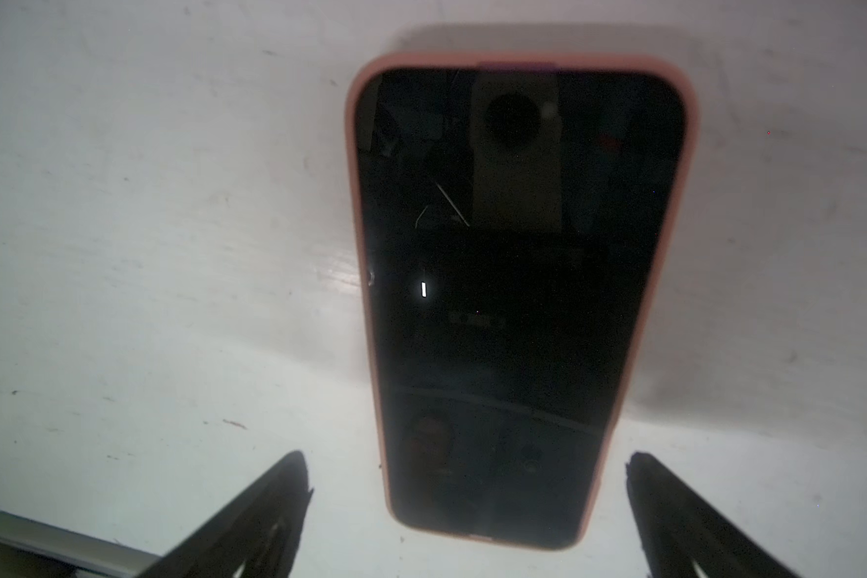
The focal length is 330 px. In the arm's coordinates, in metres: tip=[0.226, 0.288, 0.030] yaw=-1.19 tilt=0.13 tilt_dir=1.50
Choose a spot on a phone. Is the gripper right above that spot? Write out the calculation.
Phone: at (518, 159)
Where the gripper would land: (469, 421)
Error right in the picture ≈ 0.011 m
Error up in the picture ≈ 0.078 m
Picture right, in the arm's axes = (cos(yaw), sin(yaw)) = (cos(-1.19), sin(-1.19)) = (0.372, -0.928)
Picture up, in the arm's axes = (-sin(yaw), cos(yaw)) = (0.928, 0.372)
Move = error right × picture right + error up × picture up = 0.011 × (0.372, -0.928) + 0.078 × (0.928, 0.372) = (0.076, 0.019) m
New position = tip + move = (0.226, 0.288) + (0.076, 0.019) = (0.302, 0.307) m
Length of the move = √(0.076² + 0.019²) = 0.078 m
Lined up (within 0.02 m)? 0.078 ≥ 0.02, so no
